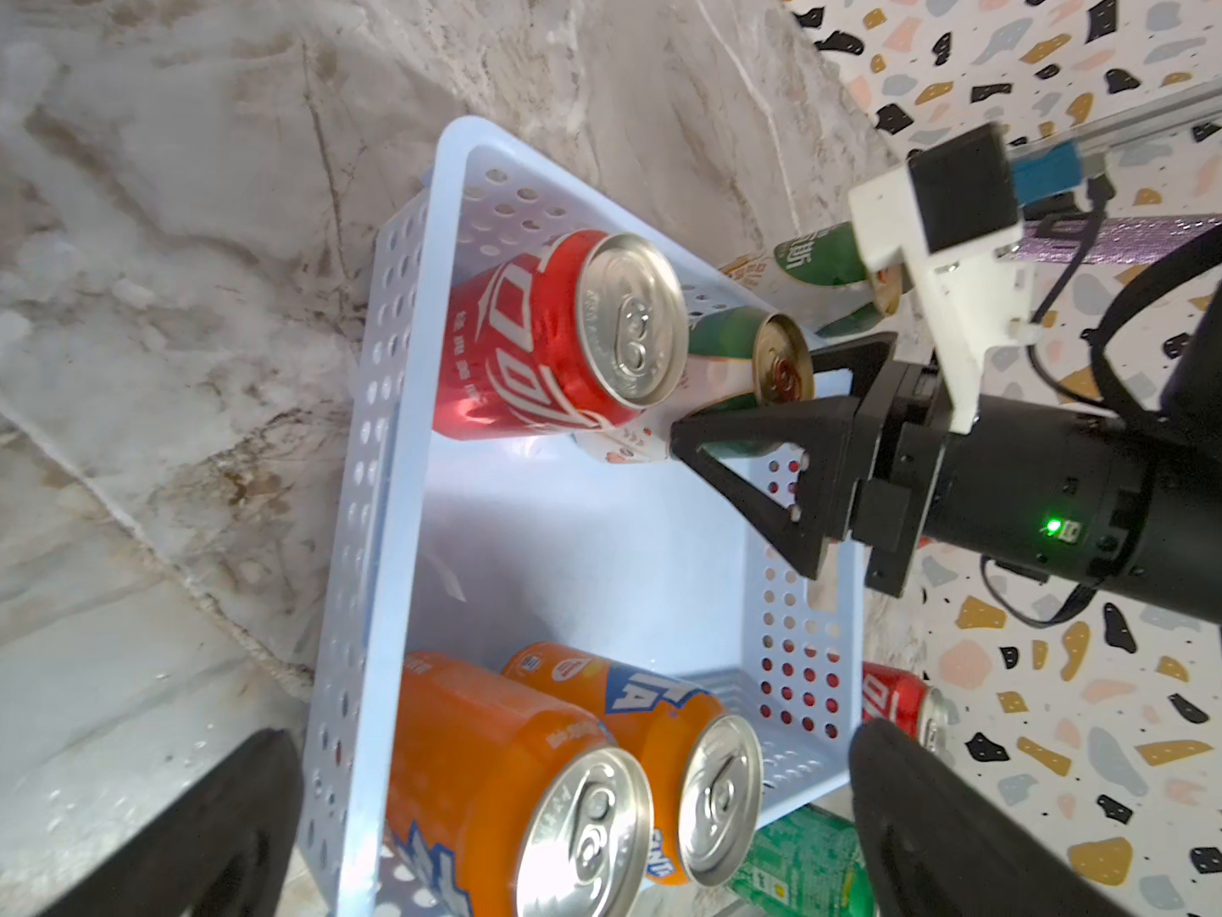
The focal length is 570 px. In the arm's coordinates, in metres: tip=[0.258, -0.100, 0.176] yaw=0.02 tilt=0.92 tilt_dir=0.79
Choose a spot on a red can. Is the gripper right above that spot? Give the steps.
Red can: pixel (569, 332)
Going straight down, the gripper lands at: (362, 656)
Gap right in the image ≈ 0.046 m
Gap up in the image ≈ 0.086 m
Image right, in the arm's axes = (cos(yaw), sin(yaw)) = (cos(0.02), sin(0.02)) = (1.000, 0.020)
Image up, in the arm's axes = (-sin(yaw), cos(yaw)) = (-0.020, 1.000)
Move = gap right * image right + gap up * image up = 0.046 * (1.000, 0.020) + 0.086 * (-0.020, 1.000) = (0.044, 0.087) m
Goal = tip + move = (0.258, -0.100) + (0.044, 0.087) = (0.302, -0.013) m
Length of the move = sqrt(0.044^2 + 0.087^2) = 0.097 m
Lined up (within 0.02 m)? 0.097 >= 0.02, so no
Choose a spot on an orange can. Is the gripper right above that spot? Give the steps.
Orange can: pixel (698, 753)
Going straight down, the gripper lands at: (362, 656)
Gap right in the image ≈ 0.105 m
Gap up in the image ≈ -0.042 m
Image right, in the arm's axes = (cos(yaw), sin(yaw)) = (cos(0.02), sin(0.02)) = (1.000, 0.020)
Image up, in the arm's axes = (-sin(yaw), cos(yaw)) = (-0.020, 1.000)
Move = gap right * image right + gap up * image up = 0.105 * (1.000, 0.020) + (-0.042) * (-0.020, 1.000) = (0.106, -0.040) m
Goal = tip + move = (0.258, -0.100) + (0.106, -0.040) = (0.364, -0.140) m
Length of the move = sqrt(0.106^2 + (-0.040)^2) = 0.113 m
Lined up (within 0.02 m)? 0.113 >= 0.02, so no
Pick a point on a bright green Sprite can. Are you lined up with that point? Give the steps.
Bright green Sprite can: pixel (800, 876)
Going straight down, the gripper lands at: (362, 656)
Gap right in the image ≈ 0.264 m
Gap up in the image ≈ -0.160 m
Image right, in the arm's axes = (cos(yaw), sin(yaw)) = (cos(0.02), sin(0.02)) = (1.000, 0.020)
Image up, in the arm's axes = (-sin(yaw), cos(yaw)) = (-0.020, 1.000)
Move = gap right * image right + gap up * image up = 0.264 * (1.000, 0.020) + (-0.160) * (-0.020, 1.000) = (0.267, -0.155) m
Goal = tip + move = (0.258, -0.100) + (0.267, -0.155) = (0.525, -0.255) m
Length of the move = sqrt(0.267^2 + (-0.155)^2) = 0.309 m
Lined up (within 0.02 m)? 0.309 >= 0.02, so no
